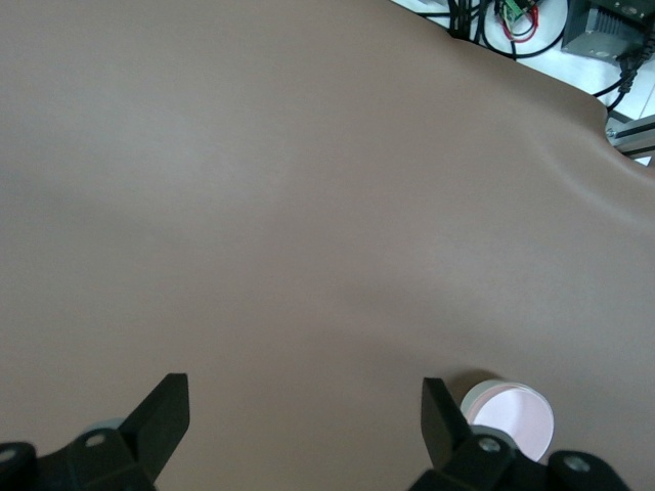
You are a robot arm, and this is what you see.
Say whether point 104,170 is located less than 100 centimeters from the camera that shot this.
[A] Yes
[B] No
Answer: A
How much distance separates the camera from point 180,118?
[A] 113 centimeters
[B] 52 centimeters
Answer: B
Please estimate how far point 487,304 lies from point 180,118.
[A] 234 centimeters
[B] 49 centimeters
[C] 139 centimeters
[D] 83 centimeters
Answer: B
